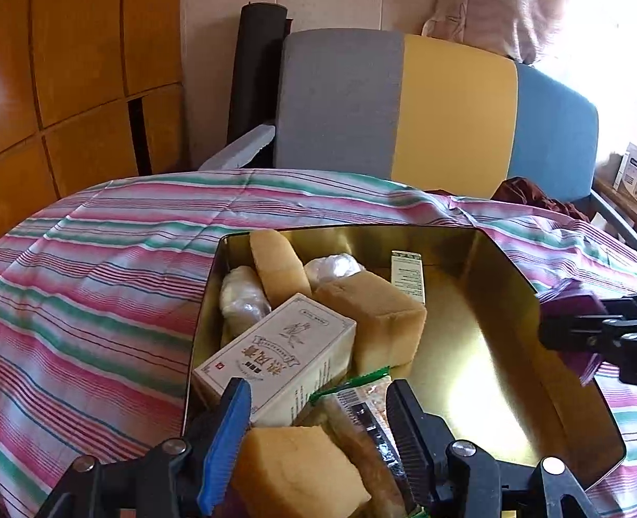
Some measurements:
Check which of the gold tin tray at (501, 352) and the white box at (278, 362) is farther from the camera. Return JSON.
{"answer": "gold tin tray"}
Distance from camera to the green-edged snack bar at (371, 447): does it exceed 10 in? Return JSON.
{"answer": false}
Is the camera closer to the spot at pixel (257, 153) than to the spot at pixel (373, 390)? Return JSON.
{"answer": false}
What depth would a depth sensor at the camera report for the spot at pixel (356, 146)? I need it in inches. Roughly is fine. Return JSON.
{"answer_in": 36}
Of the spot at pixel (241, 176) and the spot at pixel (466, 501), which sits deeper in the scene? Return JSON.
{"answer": "spot at pixel (241, 176)"}
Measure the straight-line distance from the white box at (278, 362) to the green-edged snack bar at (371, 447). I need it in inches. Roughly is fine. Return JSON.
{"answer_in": 3}
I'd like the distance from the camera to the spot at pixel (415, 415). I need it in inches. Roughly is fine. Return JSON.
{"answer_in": 3}
